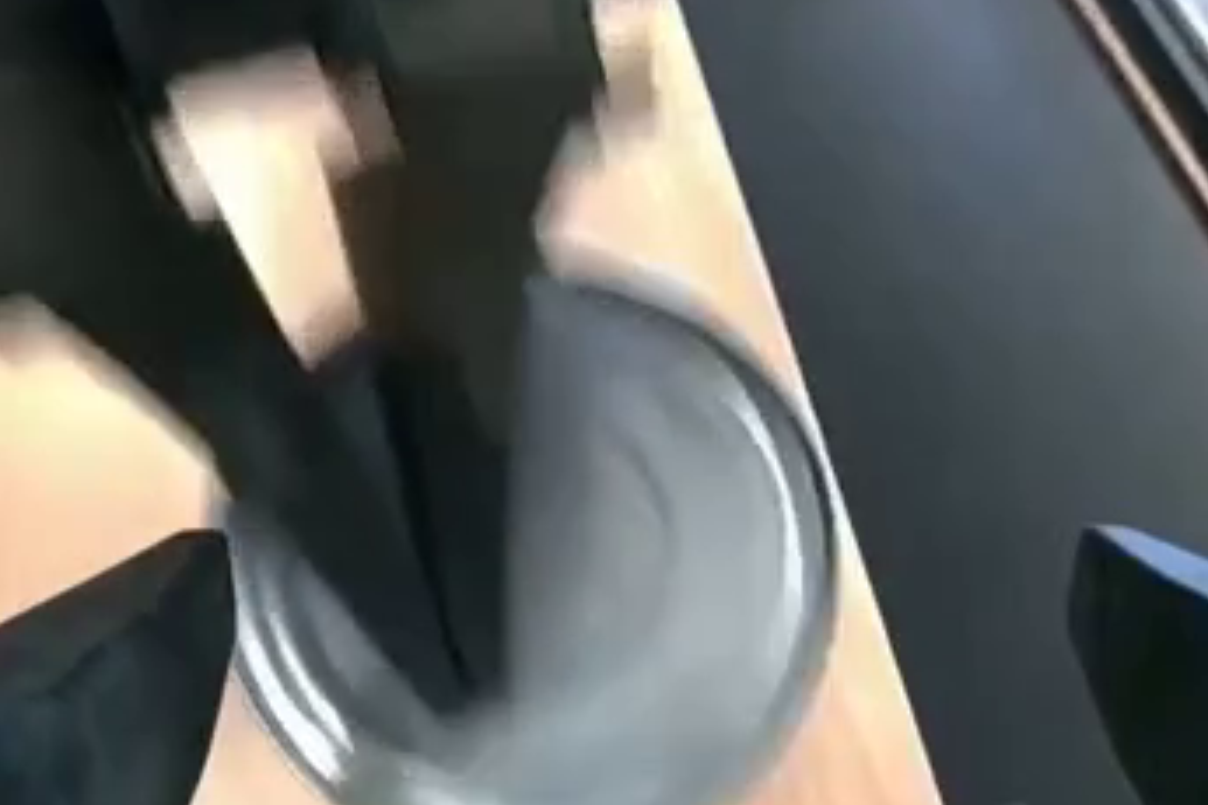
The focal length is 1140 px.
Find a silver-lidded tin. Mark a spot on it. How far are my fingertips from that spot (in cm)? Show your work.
Where the fingertips would meet: at (687, 599), depth ~ 10.9 cm
Silver-lidded tin: at (667, 495), depth ~ 17.5 cm
Ahead = object depth - fingertip depth = 17.5 - 10.9 = 6.6 cm
Right of the fingertips ~ 0.3 cm
Down from the fingertips ~ -0.5 cm
Total distance = sqrt(ahead**2 + right**2 + down**2) = sqrt(6.6**2 + 0.3**2 + (-0.5)**2) = 6.6 cm
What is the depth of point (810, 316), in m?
0.419
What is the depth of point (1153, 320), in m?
0.424
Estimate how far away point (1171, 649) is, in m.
0.091
